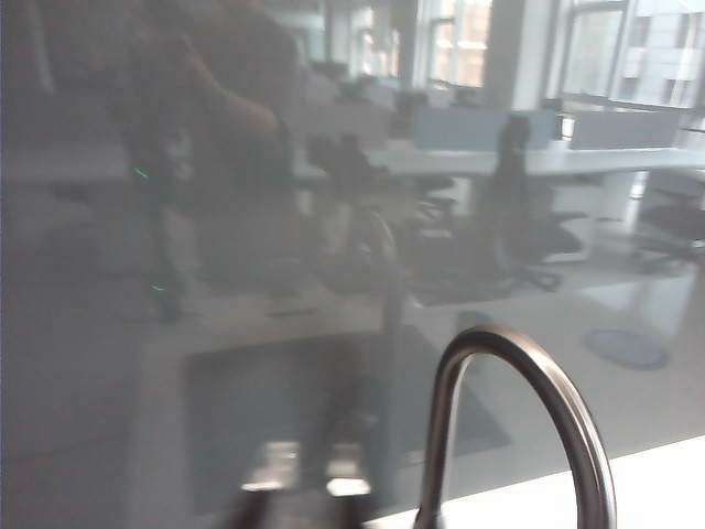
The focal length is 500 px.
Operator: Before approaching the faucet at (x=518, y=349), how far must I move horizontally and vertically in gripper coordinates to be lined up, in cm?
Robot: 12.0 centimetres to the right, then 15.0 centimetres down.
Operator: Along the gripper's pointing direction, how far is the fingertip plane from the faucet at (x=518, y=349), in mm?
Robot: 224 millimetres.
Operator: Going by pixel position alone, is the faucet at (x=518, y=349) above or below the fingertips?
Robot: Above.
